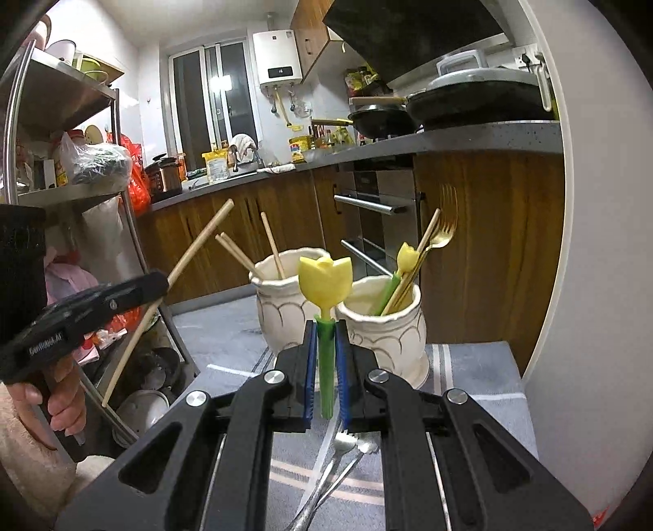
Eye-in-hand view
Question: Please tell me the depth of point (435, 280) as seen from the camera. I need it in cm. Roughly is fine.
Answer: 60 cm

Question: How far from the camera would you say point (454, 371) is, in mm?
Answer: 254 mm

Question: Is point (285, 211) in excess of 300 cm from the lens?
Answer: Nope

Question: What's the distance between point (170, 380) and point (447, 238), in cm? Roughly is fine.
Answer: 97 cm

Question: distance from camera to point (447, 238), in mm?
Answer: 214 mm

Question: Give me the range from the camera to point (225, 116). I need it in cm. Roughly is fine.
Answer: 179 cm

